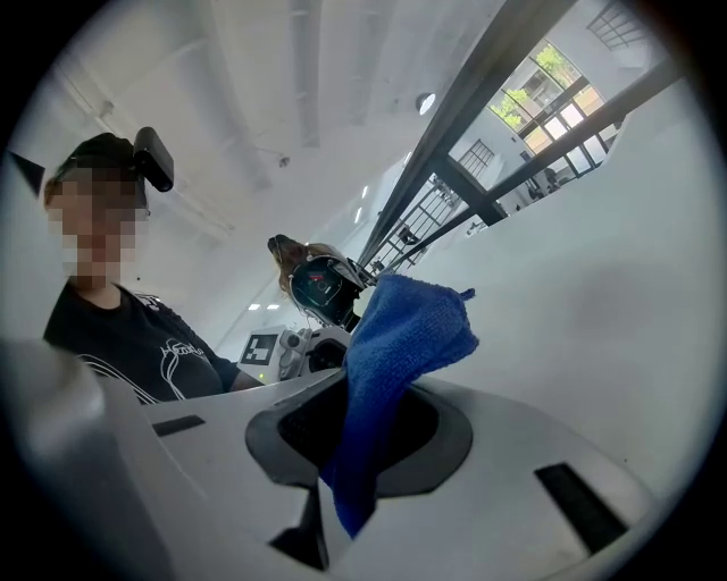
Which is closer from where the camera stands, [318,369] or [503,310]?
[503,310]

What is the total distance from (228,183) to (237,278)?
73.52 inches

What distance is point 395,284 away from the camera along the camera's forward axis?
0.103 metres

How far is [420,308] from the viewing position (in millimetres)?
89

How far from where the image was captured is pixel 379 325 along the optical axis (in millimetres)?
96

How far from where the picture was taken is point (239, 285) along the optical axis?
3162mm

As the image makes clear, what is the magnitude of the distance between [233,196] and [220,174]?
0.534 m

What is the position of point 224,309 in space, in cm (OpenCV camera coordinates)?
(-301.9, 45.8, 310.5)

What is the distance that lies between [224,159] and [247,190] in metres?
0.799

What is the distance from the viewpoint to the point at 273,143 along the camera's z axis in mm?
2231

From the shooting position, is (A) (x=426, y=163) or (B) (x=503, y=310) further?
(A) (x=426, y=163)

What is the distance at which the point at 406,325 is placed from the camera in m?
0.087

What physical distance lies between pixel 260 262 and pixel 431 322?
155.40 inches

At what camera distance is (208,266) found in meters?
2.673

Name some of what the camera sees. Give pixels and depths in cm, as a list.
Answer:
- cloth [393, 347]: 8.1 cm

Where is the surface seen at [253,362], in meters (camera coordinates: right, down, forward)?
(-0.155, 0.105, 0.207)

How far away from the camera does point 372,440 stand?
75 millimetres

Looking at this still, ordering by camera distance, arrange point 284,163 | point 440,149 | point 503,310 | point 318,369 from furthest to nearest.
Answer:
point 284,163, point 440,149, point 318,369, point 503,310
